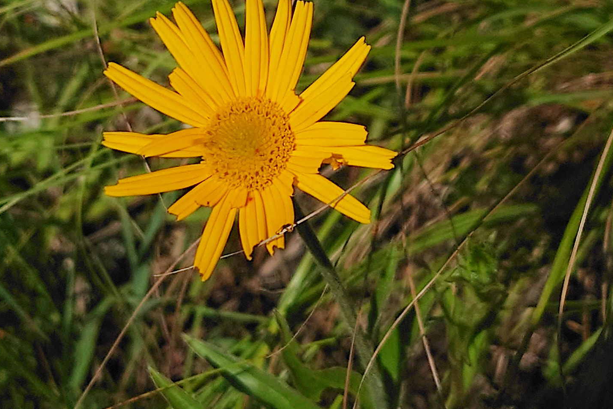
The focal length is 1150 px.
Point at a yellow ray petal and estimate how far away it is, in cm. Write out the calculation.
Position in the image: (159, 181)
Edges: (106, 192), (209, 172)
Size in the image = √((209 − 106)² + (192 − 172)²) = 105 px
True size ≈ 2.0 cm
Distance = focal length × true size ÷ size in the image = 1150 × 2.0 ÷ 105 = 21.9 cm
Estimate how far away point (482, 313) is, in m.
0.23
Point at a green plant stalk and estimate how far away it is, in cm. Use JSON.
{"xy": [350, 322], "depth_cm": 21.4}
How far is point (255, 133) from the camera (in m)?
0.22
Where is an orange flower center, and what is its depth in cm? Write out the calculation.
Position in the image: (249, 142)
Edges: (226, 183), (272, 101)
Size in the image = √((272 − 226)² + (183 − 101)²) = 94 px
True size ≈ 1.8 cm
Distance = focal length × true size ÷ size in the image = 1150 × 1.8 ÷ 94 = 22.0 cm
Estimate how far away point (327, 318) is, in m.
0.28
